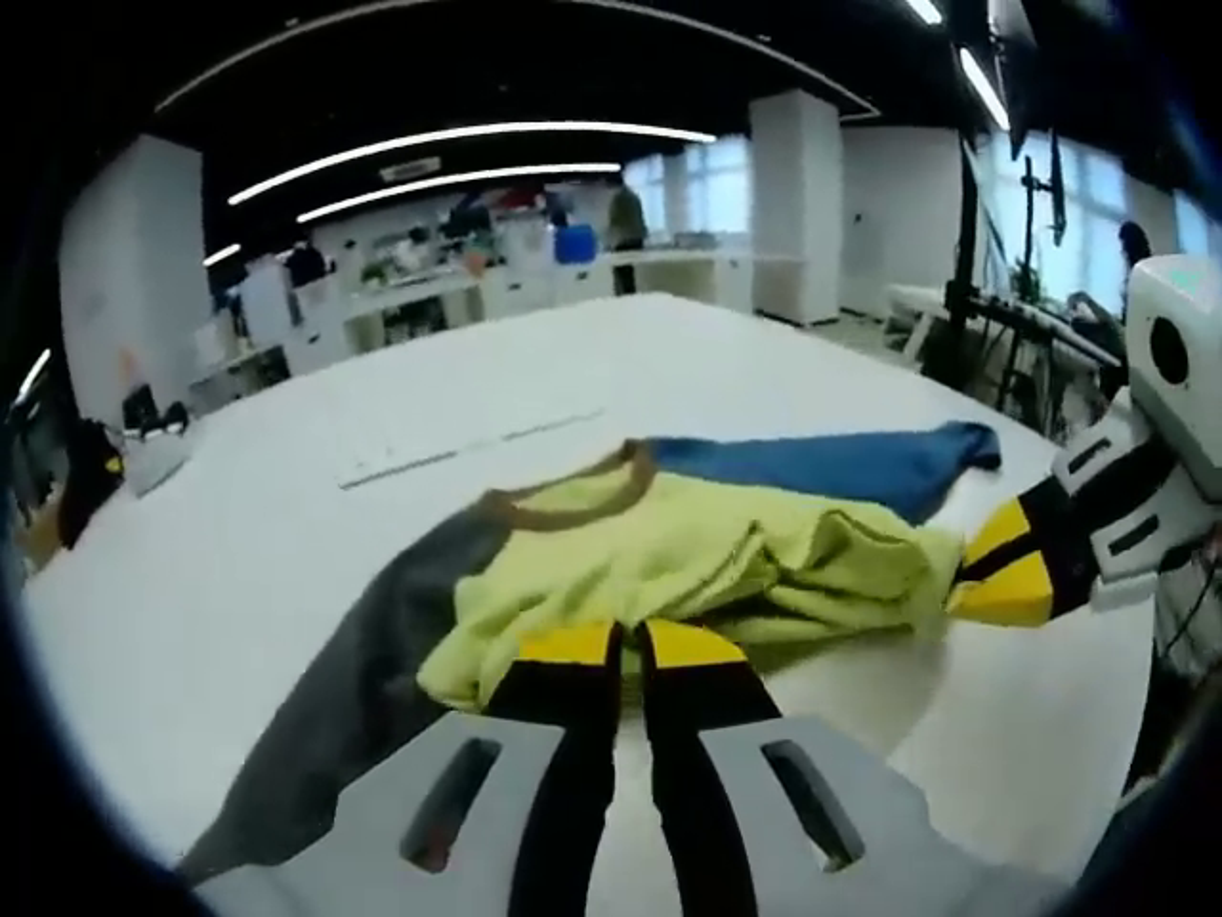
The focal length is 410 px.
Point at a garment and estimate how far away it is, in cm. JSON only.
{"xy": [905, 472], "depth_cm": 28.2}
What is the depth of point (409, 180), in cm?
399.0
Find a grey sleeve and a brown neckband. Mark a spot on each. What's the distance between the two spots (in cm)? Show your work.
Grey sleeve: at (358, 705), depth ≈ 13.8 cm
Brown neckband: at (634, 453), depth ≈ 33.6 cm
Difference in the image plane ≈ 18.8 cm
Depth difference = 33.6 - 13.8 = 19.8 cm
Total distance = √(difference in the image plane² + depth difference²) = √(18.8² + 19.8²) = 27.3 cm
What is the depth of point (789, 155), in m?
3.007
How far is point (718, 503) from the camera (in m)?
0.278
